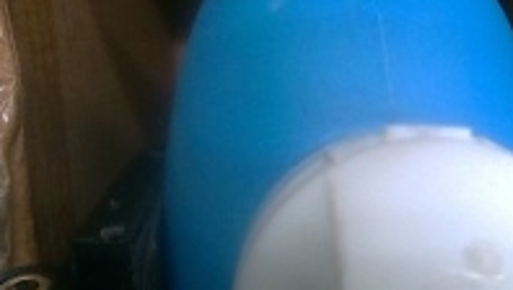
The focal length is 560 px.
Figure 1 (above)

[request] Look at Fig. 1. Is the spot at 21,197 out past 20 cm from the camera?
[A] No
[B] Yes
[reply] [A]
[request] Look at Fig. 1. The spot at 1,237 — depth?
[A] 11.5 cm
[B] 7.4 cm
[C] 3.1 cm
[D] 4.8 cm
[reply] [B]
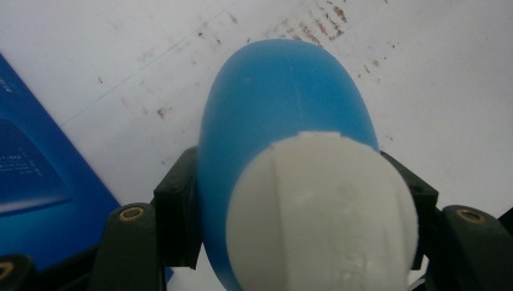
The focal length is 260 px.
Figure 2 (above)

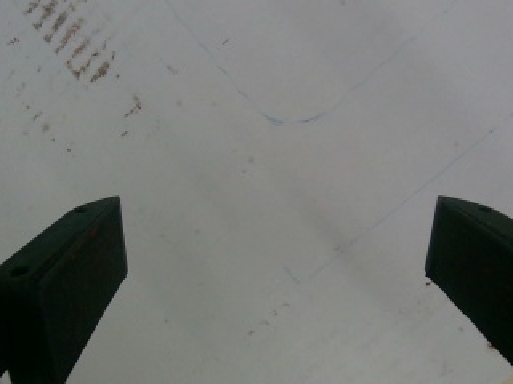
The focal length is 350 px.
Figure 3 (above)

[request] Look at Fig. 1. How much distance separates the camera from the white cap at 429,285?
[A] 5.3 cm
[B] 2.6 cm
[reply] [A]
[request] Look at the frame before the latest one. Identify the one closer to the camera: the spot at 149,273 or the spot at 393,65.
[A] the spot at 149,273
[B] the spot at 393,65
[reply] [A]
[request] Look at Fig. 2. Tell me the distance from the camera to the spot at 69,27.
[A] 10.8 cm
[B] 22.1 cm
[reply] [B]
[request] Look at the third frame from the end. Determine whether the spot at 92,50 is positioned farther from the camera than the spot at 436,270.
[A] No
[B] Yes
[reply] [B]
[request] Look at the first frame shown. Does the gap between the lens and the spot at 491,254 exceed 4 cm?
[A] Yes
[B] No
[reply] [A]
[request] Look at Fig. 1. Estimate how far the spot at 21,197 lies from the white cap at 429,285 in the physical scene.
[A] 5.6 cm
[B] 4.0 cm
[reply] [A]
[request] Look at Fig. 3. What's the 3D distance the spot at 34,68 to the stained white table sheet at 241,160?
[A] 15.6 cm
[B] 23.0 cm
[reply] [A]
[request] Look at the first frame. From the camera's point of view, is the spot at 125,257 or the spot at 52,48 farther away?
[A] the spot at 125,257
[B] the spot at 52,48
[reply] [B]
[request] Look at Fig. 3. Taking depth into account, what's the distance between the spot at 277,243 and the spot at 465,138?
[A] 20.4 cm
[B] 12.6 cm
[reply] [B]
